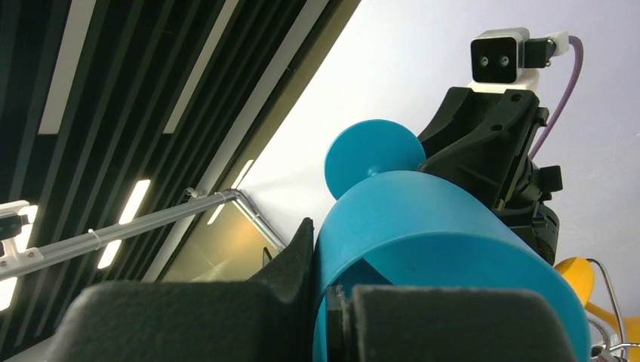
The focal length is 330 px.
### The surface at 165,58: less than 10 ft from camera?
yes

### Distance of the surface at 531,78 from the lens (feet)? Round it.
1

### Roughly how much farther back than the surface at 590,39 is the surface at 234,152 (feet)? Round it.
8

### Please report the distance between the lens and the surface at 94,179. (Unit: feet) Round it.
7

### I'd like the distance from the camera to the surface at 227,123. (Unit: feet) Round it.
9

